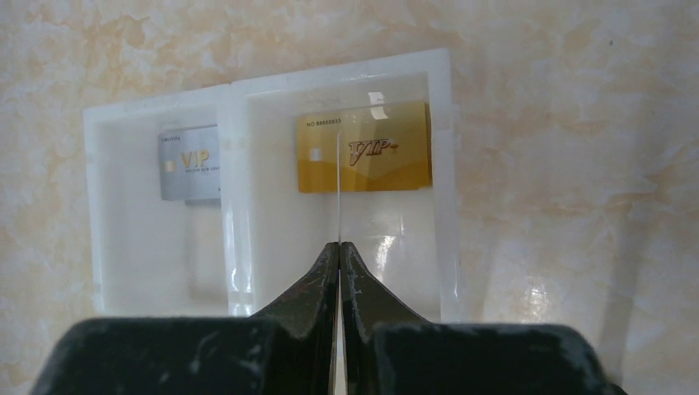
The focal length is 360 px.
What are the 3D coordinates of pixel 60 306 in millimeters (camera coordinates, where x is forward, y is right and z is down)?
(371, -305, 112)

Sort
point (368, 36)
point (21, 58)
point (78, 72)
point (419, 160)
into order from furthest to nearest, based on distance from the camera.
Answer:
point (21, 58) > point (78, 72) > point (368, 36) > point (419, 160)

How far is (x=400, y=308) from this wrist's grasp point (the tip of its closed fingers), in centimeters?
6.9

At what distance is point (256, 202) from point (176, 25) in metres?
0.209

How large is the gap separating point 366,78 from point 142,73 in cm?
25.1

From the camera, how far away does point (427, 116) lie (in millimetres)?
217

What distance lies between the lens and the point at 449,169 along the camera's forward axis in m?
0.170

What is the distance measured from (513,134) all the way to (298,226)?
15.4cm

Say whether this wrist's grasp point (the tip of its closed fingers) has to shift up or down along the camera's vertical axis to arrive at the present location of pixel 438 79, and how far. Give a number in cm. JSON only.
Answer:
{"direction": "up", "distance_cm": 7.8}

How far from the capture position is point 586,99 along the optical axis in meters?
0.216

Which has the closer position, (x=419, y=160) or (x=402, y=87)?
(x=402, y=87)

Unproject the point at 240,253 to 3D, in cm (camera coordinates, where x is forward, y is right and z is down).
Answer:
(20.5, -6.3, 3.1)

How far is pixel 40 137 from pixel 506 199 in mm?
453

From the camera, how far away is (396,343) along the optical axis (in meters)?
0.032

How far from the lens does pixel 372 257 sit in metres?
0.260

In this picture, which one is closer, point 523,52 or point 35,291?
point 523,52

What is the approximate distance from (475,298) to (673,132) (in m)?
0.152

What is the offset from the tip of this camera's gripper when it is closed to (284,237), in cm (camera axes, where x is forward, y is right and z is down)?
(8.0, -3.8, 0.4)

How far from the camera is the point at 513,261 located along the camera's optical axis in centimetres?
23.3

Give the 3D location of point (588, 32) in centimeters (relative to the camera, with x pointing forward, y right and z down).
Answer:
(21.4, 14.5, -10.2)

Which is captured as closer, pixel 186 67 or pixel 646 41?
pixel 646 41

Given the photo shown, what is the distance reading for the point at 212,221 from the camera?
302 millimetres

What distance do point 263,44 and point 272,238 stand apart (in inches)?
6.40

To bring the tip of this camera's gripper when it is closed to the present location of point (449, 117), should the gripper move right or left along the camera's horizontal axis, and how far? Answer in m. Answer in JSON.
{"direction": "right", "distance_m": 0.051}

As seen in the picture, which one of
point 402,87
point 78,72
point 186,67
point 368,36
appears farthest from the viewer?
point 78,72

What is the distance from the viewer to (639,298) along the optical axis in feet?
0.694

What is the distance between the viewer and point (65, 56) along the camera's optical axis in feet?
1.158
